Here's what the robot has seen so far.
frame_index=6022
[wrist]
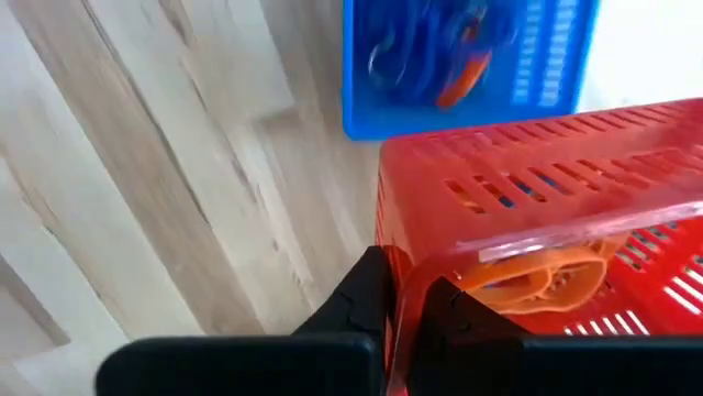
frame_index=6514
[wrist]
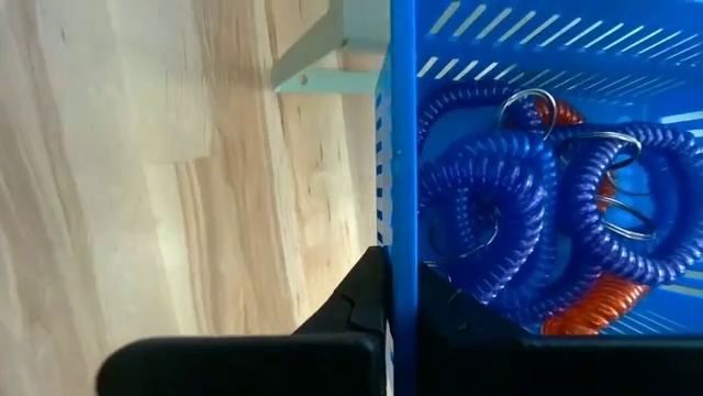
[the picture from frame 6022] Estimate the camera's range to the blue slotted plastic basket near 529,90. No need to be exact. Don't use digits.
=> ten inches
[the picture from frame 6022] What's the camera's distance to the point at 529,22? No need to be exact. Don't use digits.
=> ten inches
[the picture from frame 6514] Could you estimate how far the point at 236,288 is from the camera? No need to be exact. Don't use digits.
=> ten inches
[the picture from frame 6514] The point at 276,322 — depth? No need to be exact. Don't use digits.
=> ten inches
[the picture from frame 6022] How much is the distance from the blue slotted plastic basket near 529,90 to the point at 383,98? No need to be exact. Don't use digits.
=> four inches
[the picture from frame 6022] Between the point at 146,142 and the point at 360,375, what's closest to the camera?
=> the point at 360,375
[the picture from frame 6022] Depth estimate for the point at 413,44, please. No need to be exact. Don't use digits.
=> nine inches
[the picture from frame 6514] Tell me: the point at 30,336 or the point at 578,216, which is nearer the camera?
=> the point at 578,216
